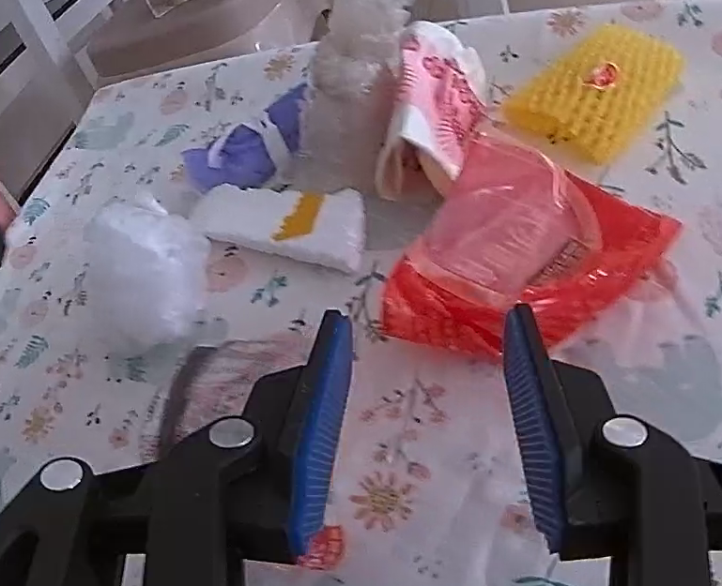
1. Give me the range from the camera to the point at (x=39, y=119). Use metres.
1.309 m
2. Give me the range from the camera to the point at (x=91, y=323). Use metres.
0.274 m
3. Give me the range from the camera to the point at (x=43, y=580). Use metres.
0.057 m
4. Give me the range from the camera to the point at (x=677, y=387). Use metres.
0.161 m
